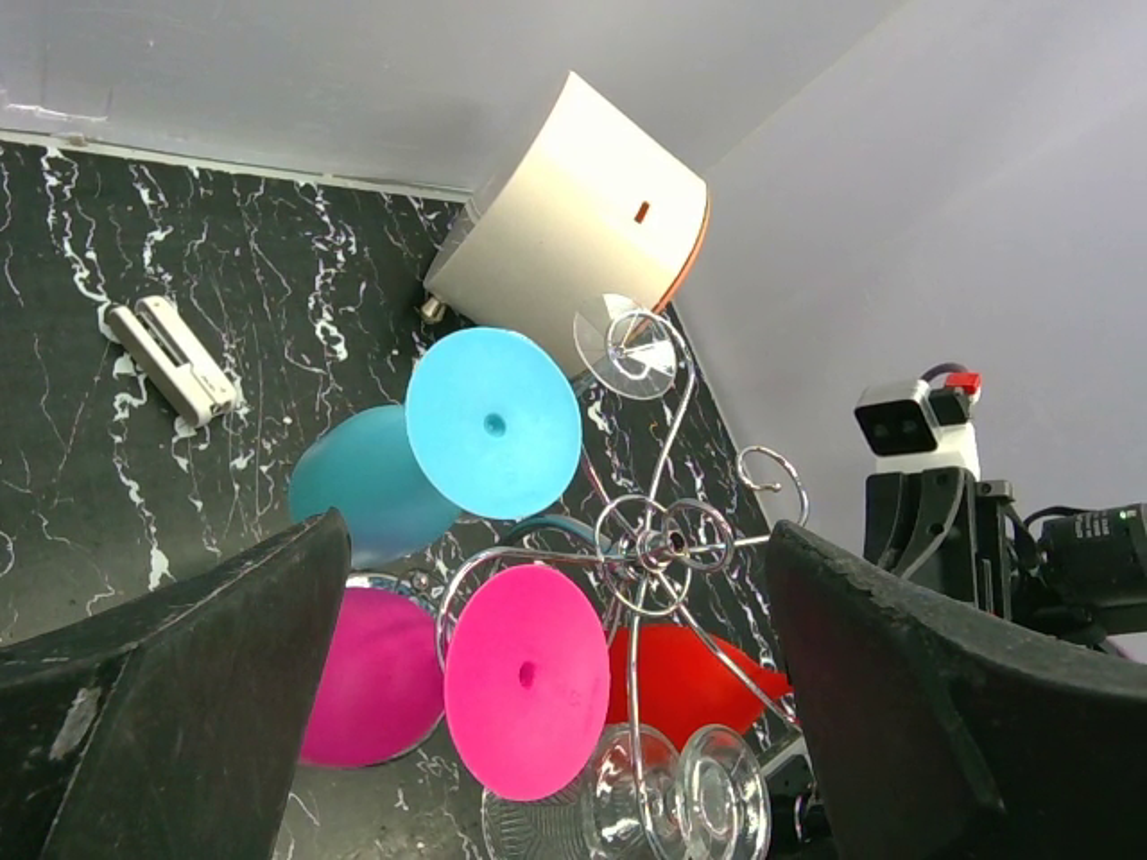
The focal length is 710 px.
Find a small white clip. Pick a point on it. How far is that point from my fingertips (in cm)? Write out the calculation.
Where the fingertips would meet: pixel (552, 524), depth ≈ 14.9 cm
Small white clip: pixel (153, 332), depth ≈ 52.0 cm
Forward = object depth - fingertip depth = 52.0 - 14.9 = 37.1 cm
Right of the fingertips ≈ -30.3 cm
Down from the fingertips ≈ -9.6 cm
Straight-line distance = √(forward² + right² + down²) = √(37.1² + (-30.3)² + (-9.6)²) = 48.9 cm
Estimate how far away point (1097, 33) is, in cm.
67.3
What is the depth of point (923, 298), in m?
0.811
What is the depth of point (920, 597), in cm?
9.7
